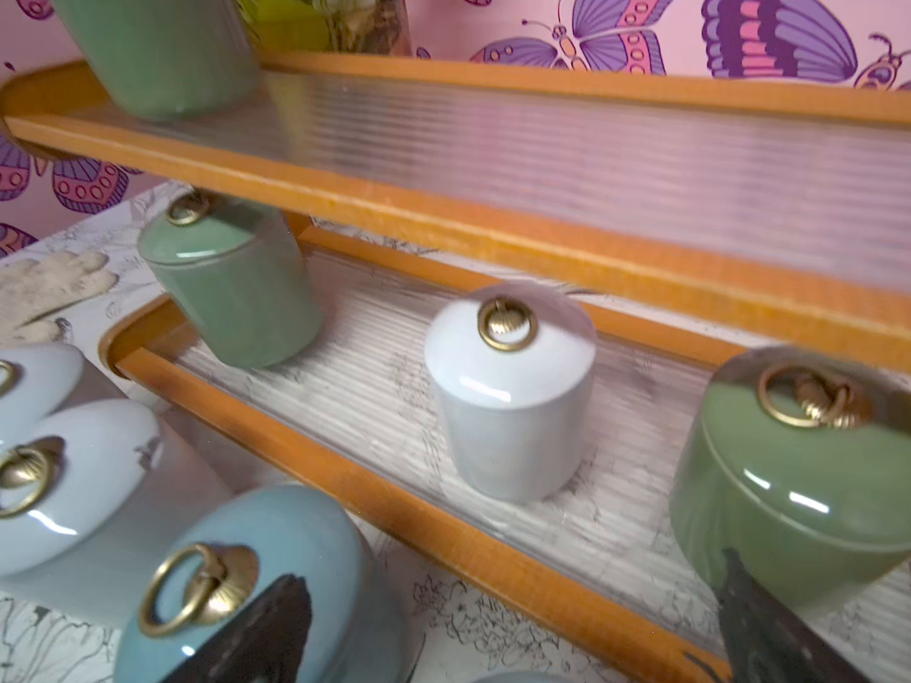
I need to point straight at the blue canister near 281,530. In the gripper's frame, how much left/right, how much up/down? Left 7.9cm / down 2.7cm.
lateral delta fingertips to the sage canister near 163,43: Left 16.4cm.
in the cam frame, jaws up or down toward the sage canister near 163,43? Up.
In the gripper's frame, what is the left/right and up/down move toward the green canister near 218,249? Left 16.5cm / up 3.2cm.
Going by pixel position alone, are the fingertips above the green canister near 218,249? No.
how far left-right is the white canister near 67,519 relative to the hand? Left 16.5cm.
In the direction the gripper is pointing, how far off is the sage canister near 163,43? 17.6cm.
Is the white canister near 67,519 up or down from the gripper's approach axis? Down.
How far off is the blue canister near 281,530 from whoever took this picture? 14.5cm.
